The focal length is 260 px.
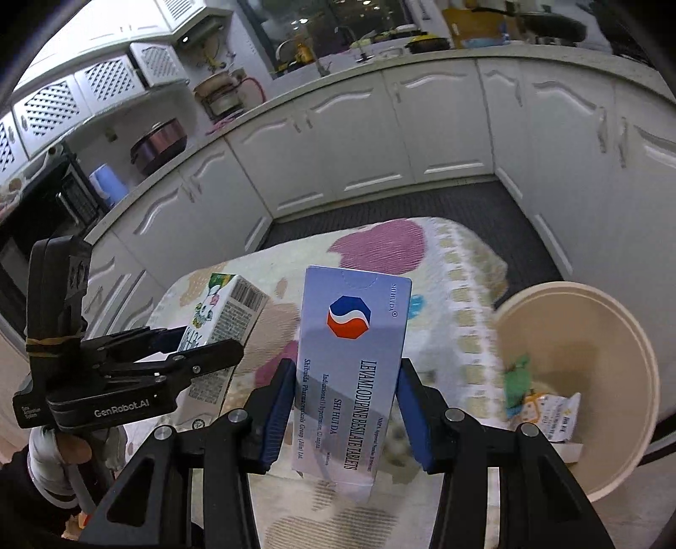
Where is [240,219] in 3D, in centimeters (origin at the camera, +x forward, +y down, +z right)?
(131.7, -44.7, -55.1)

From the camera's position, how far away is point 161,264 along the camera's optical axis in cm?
83.8

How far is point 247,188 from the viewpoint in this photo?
54.56 inches

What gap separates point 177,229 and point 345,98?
977mm

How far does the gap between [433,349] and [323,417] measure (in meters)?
0.123

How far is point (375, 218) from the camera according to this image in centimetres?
129.3

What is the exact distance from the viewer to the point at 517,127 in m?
0.646

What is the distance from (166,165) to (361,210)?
1032mm

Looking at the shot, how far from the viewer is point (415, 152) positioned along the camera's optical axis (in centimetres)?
114.8

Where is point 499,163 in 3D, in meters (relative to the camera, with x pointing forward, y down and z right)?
(1.002, -0.693, 0.804)

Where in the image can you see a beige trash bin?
(592, 338)

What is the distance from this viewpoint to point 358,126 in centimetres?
108.8

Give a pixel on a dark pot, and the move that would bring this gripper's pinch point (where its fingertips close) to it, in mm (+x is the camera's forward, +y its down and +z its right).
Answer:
(160,143), offset (742, -802, -875)

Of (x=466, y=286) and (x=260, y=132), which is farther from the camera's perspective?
(x=260, y=132)

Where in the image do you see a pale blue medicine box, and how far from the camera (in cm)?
(350, 372), 11.0 cm

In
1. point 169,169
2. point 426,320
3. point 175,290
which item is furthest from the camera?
point 169,169

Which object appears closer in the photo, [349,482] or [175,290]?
[349,482]

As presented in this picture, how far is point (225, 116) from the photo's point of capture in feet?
4.547

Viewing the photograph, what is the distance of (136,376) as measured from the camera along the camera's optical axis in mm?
100

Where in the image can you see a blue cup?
(107, 181)

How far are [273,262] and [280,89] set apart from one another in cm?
174.1
